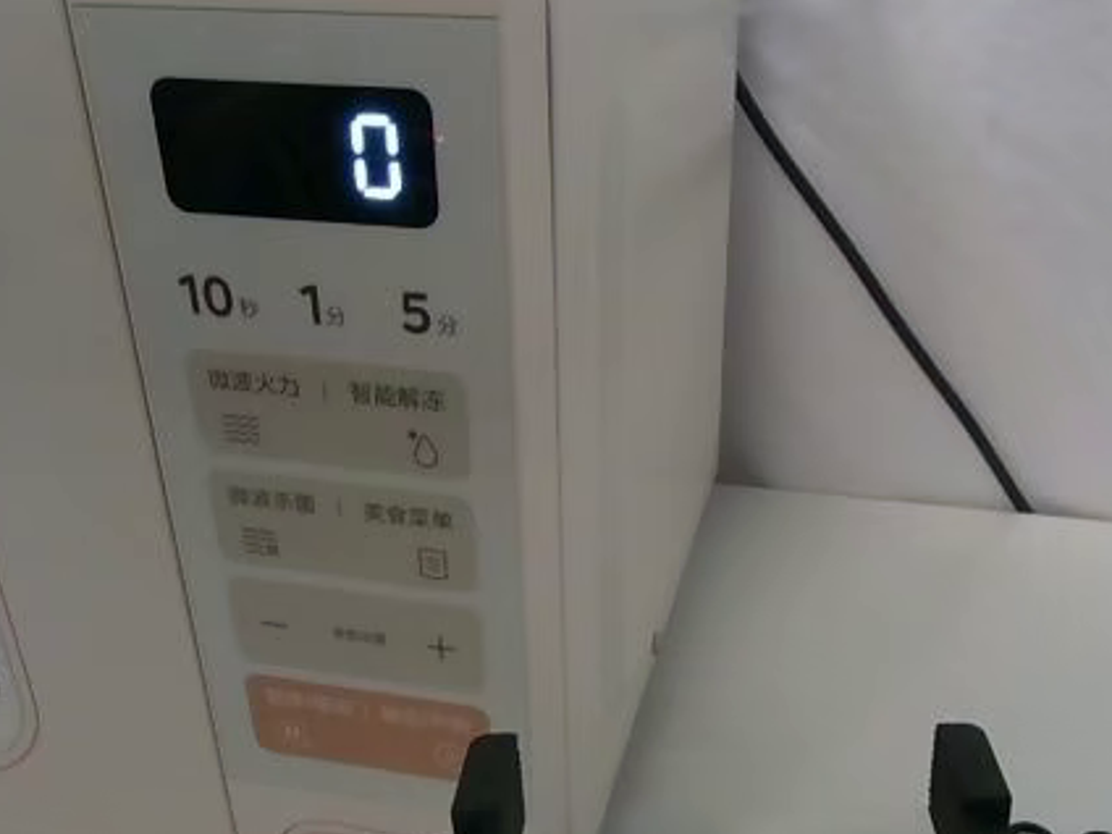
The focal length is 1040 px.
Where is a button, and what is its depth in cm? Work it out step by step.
Pixel: (302, 628)
Endpoints: (235, 619), (482, 651)
Apparent size = sqrt((482 - 235)^2 + (651 - 619)^2) = 249 px
Physical size: about 5.5 cm
Depth = focal length * physical size / apparent size = 1040 * 5.5 / 249 = 23.0 cm
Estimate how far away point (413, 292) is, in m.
0.180
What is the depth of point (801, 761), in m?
0.352
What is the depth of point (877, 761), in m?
0.353
